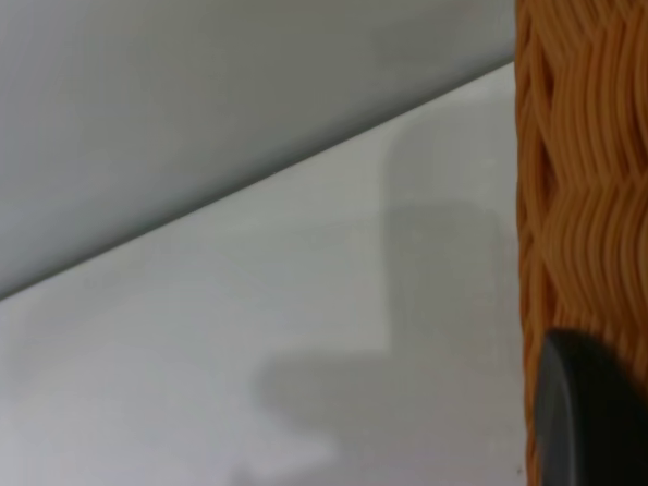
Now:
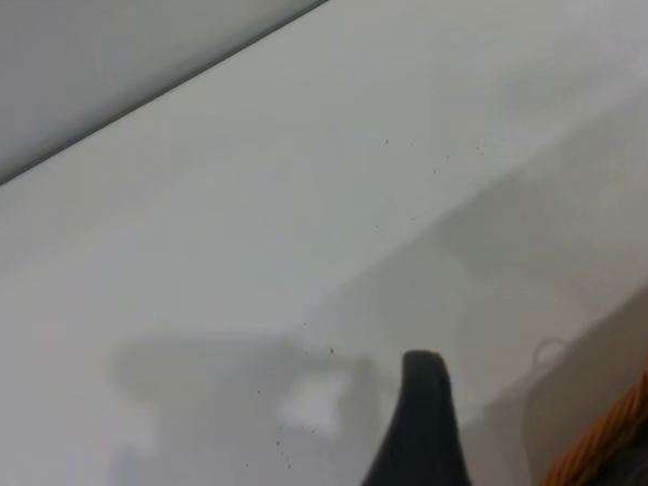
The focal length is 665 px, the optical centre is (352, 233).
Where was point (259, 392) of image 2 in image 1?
out of view
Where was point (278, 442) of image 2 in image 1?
out of view
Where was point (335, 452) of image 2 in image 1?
out of view
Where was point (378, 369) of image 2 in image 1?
out of view
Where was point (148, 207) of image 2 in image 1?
[315, 279]
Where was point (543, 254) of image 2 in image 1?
out of view
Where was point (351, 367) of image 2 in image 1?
out of view
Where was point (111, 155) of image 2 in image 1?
[285, 217]
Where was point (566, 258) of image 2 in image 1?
out of view
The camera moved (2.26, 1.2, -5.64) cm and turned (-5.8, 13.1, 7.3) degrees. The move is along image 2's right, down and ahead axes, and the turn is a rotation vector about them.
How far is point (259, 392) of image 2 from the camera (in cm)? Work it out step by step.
Same point in image 1: out of view, so can't triangulate
Depth by eye ≈ 37.5 cm
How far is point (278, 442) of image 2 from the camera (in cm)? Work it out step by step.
Same point in image 1: out of view, so can't triangulate
Depth by eye ≈ 37.0 cm
